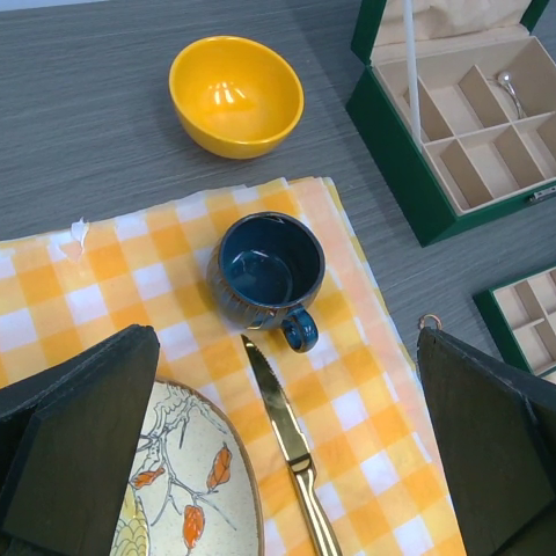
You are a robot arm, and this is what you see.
to reach the blue cup at 265,266 do the jaws go right? (yes/no)
Answer: no
Going 13 cm along the direction the fingers point: short of the blue cup at 265,266 still? (yes/no)
Answer: yes
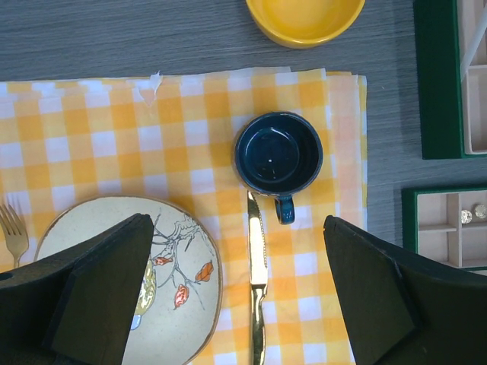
to reach the fork at 12,226 do the jaws go right? (yes/no)
Answer: no
Going 3.7 cm along the direction the fingers point: short of the fork at 12,226 still? (yes/no)
Answer: yes
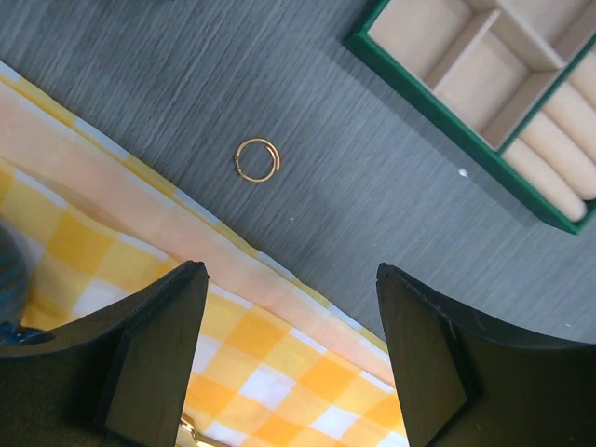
to reach the green compartment tray at 358,42 do the jaws go right? (yes/no)
Answer: yes
Going 4 cm along the direction the fingers point: short of the green compartment tray at 358,42 still? (yes/no)
Answer: yes
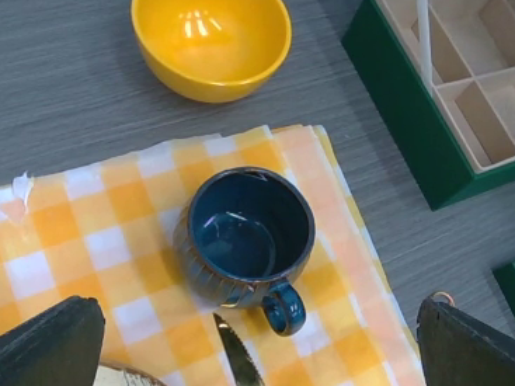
to reach the blue cup at 243,239 do the jaws go right? (yes/no)
Answer: no
Going 30 cm along the direction the fingers point: short of the blue cup at 243,239 still? (yes/no)
Answer: no
